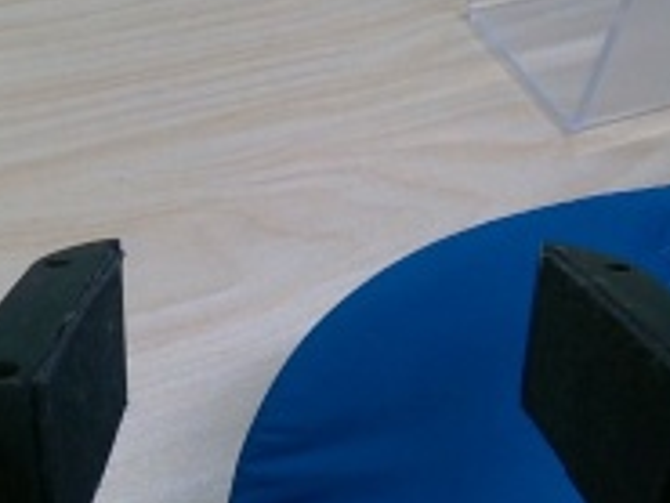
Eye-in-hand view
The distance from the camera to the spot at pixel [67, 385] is 8 cm.
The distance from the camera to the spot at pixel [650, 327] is 8 cm.
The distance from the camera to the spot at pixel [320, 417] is 13 cm.
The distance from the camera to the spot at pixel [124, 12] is 26 cm.
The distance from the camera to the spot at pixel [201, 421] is 16 cm.
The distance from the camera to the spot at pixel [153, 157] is 22 cm.
